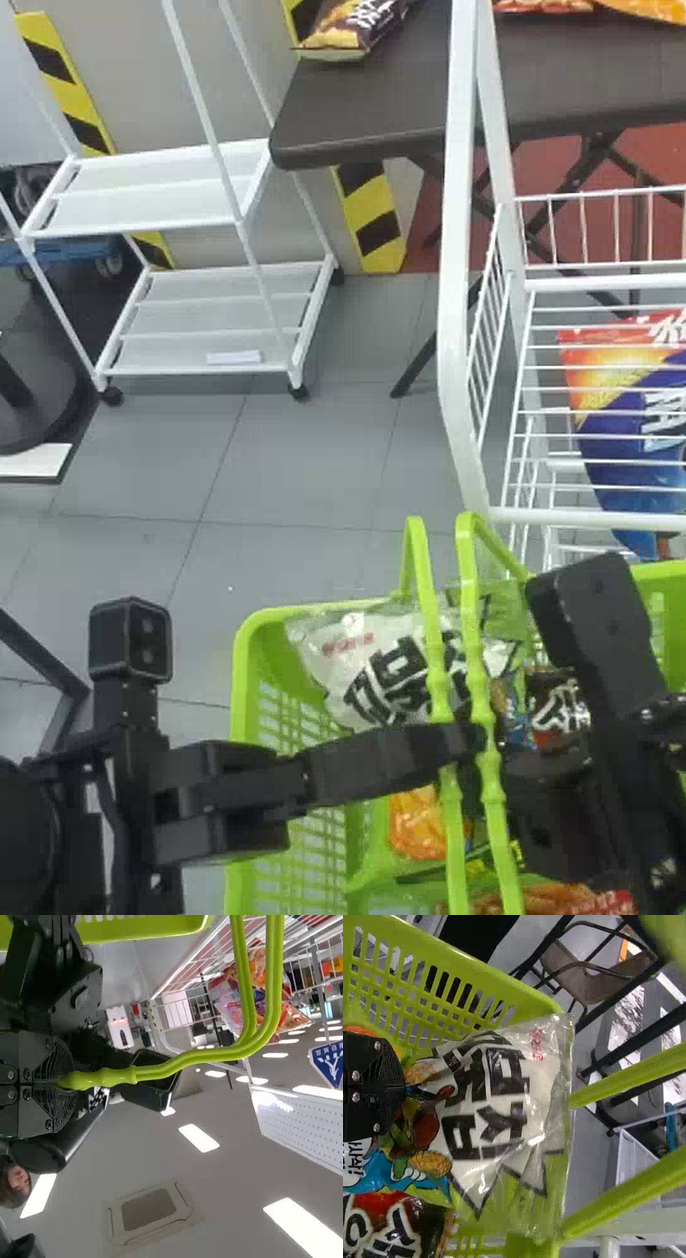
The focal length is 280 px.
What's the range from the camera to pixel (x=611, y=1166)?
1.69 m
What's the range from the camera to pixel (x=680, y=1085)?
2.90 m
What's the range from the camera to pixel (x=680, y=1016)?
1.58 m
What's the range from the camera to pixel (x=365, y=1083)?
0.13 m
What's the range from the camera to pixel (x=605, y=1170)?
1.69 m
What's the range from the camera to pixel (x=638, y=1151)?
1.81 m
